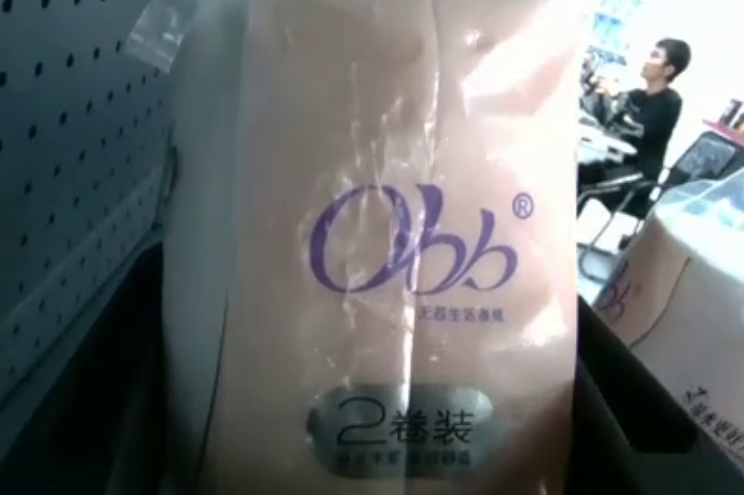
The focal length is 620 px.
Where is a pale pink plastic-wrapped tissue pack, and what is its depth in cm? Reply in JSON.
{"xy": [370, 232], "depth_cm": 6.5}
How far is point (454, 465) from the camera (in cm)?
6.7
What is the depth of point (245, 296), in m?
0.065
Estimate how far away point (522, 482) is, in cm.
6.9
